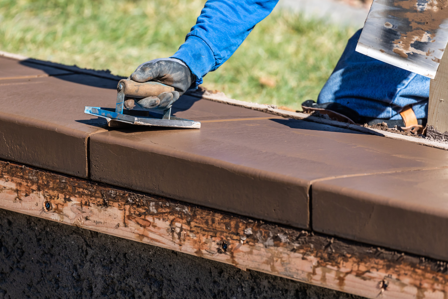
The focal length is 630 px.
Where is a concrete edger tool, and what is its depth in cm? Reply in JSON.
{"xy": [137, 111], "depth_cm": 104.1}
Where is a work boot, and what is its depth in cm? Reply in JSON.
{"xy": [360, 120], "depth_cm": 137.2}
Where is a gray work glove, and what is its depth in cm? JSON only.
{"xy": [165, 77], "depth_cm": 103.7}
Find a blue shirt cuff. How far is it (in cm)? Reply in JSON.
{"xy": [196, 58], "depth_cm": 112.1}
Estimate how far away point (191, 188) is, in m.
0.940
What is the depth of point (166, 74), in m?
1.035
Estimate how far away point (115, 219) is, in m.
1.010
